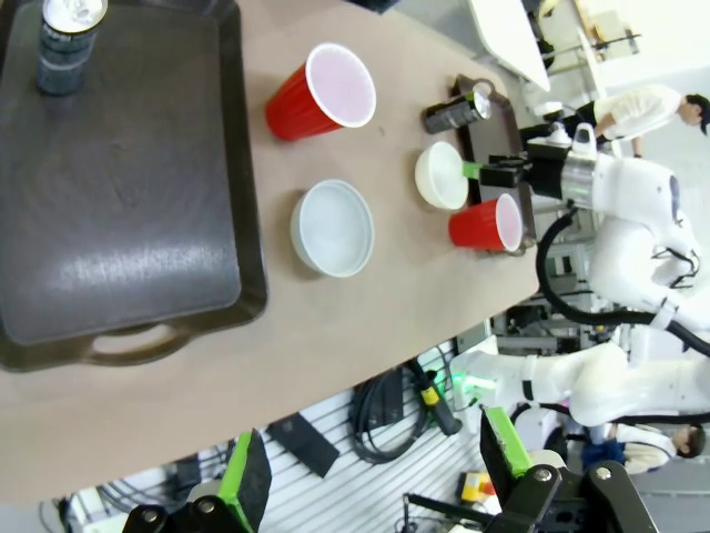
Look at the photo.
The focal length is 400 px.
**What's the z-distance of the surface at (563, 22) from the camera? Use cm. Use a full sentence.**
The surface at (563, 22) lies at roughly 292.9 cm from the camera.

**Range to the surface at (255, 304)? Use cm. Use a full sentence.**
The surface at (255, 304) lies at roughly 43.6 cm from the camera.

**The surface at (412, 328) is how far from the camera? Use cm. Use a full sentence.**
The estimated depth of the surface at (412, 328) from the camera is 67.3 cm.

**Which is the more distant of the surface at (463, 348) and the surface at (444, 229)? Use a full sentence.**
Checking the surface at (463, 348) against the surface at (444, 229), the farther from the camera turns out to be the surface at (463, 348).

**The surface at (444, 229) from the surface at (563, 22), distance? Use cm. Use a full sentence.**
Measured in 3D, the distance from the surface at (444, 229) to the surface at (563, 22) is 372.6 cm.

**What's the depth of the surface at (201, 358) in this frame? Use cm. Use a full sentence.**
Measured from the camera, the surface at (201, 358) is 40.5 cm away.

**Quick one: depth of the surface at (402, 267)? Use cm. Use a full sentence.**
The range from the camera to the surface at (402, 267) is 65.6 cm.

